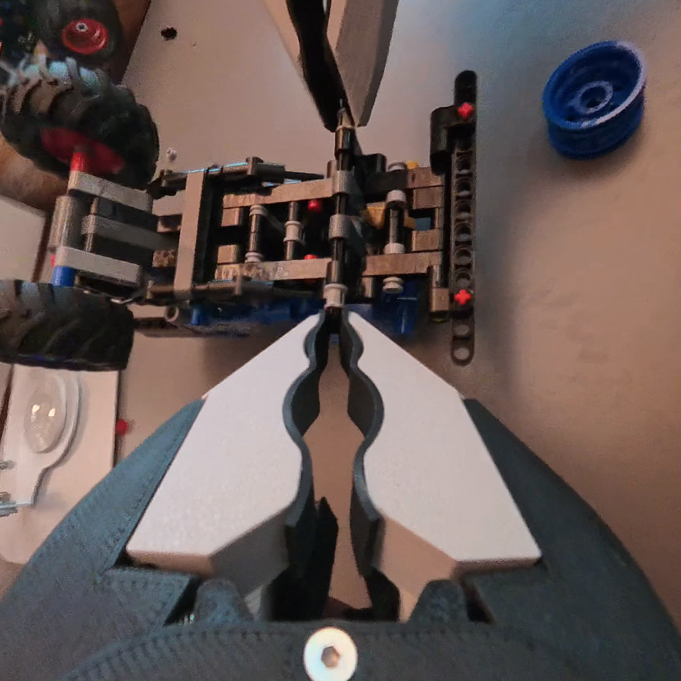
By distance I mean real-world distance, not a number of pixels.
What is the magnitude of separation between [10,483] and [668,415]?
0.448 meters

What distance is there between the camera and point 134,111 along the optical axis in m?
0.173

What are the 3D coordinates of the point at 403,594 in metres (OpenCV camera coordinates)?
(0.013, 0.054, 0.087)

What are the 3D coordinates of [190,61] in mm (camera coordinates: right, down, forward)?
(-115, -213, 338)

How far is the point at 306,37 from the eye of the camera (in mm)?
140

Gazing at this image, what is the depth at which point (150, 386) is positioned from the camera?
0.284m

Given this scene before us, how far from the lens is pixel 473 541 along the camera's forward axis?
0.211 feet

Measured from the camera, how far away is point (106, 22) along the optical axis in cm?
37.3

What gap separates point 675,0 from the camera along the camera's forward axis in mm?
162

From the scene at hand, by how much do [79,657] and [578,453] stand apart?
149 millimetres

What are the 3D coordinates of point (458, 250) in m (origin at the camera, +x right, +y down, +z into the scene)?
(0.039, -0.029, 0.142)

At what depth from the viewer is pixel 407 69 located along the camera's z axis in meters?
0.222

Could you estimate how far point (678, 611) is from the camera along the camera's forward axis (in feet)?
0.405

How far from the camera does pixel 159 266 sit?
0.584 ft

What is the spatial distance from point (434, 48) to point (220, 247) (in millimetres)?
147
